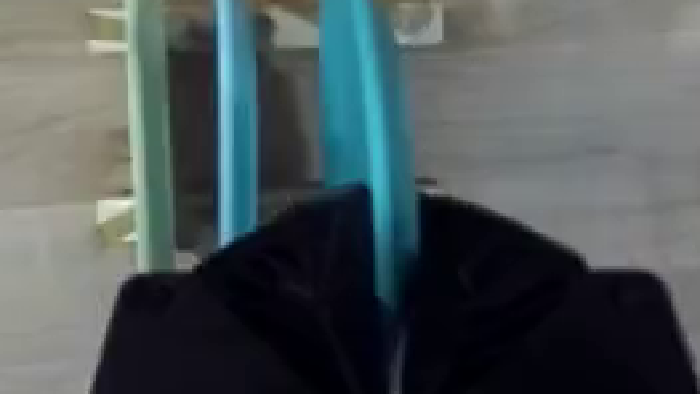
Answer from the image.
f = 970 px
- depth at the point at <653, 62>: 37 centimetres
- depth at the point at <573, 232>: 38 centimetres
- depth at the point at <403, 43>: 35 centimetres
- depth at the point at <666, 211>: 38 centimetres
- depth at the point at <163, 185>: 25 centimetres
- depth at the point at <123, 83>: 36 centimetres
